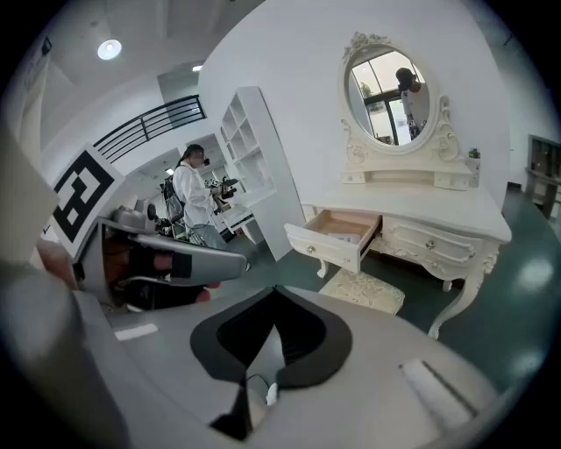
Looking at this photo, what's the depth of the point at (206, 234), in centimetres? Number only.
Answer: 120.1
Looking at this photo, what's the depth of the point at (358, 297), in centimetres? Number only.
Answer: 49.0
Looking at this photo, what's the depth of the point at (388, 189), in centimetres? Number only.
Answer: 53.8
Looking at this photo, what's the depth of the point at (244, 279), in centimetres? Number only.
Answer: 144.8
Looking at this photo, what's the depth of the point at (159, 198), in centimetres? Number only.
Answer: 369.0
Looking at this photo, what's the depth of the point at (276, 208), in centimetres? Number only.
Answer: 140.8
